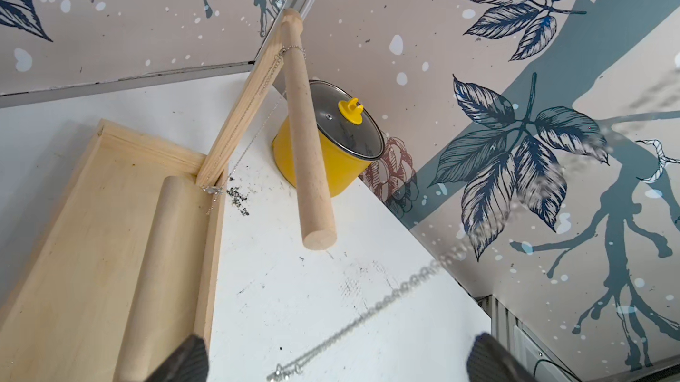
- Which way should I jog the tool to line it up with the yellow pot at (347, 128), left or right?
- Right
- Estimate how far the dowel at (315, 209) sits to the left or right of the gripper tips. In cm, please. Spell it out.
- Left by one centimetre
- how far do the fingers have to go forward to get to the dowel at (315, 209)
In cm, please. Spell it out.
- Seven centimetres
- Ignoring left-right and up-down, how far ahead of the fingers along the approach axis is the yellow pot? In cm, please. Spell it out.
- Forty-two centimetres
